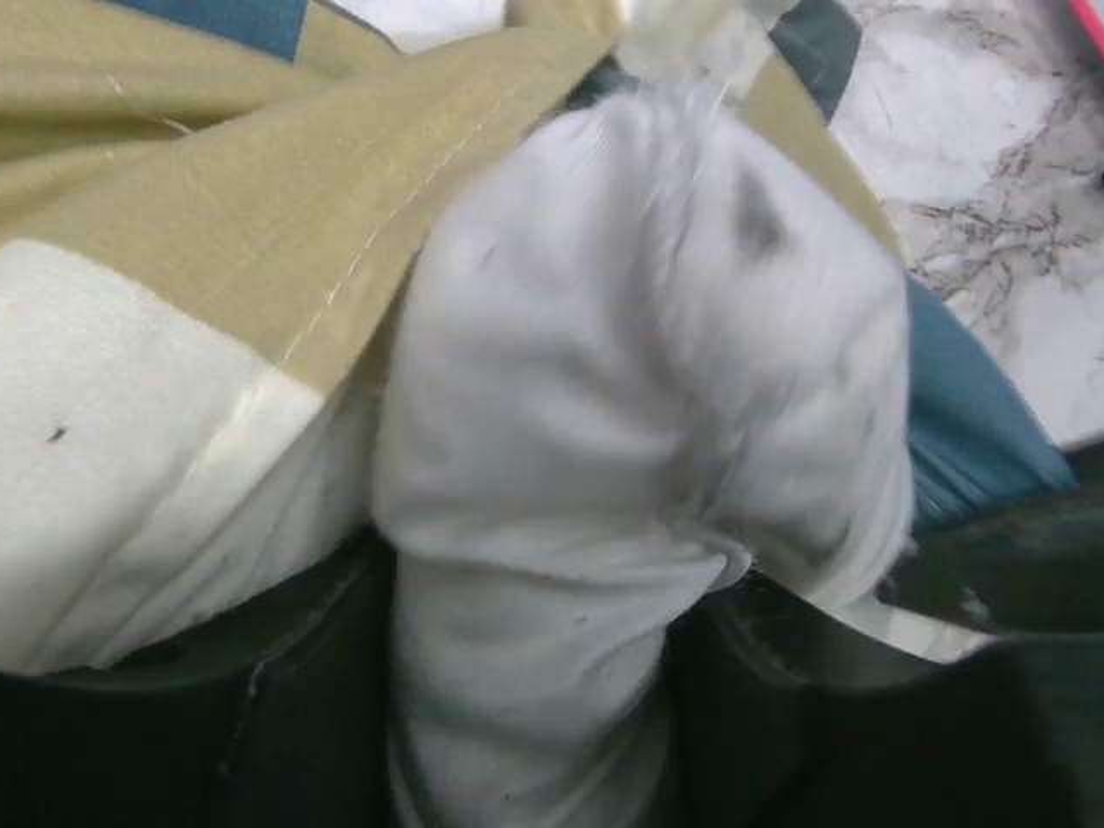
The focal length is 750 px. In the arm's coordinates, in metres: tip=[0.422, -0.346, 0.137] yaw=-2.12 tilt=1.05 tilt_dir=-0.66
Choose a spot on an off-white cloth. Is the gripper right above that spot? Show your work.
Off-white cloth: pixel (647, 383)
Where the gripper would land: (540, 516)
Error right in the image ≈ 0.002 m
Error up in the image ≈ 0.012 m
Image right, in the arm's axes = (cos(yaw), sin(yaw)) = (cos(-2.12), sin(-2.12)) = (-0.522, -0.853)
Image up, in the arm's axes = (-sin(yaw), cos(yaw)) = (0.853, -0.522)
Move = error right * image right + error up * image up = 0.002 * (-0.522, -0.853) + 0.012 * (0.853, -0.522) = (0.009, -0.008) m
Goal = tip + move = (0.422, -0.346) + (0.009, -0.008) = (0.431, -0.354) m
Distance to move = sqrt(0.009^2 + (-0.008)^2) = 0.012 m
Lined up (within 0.02 m)? 0.012 < 0.02, so yes
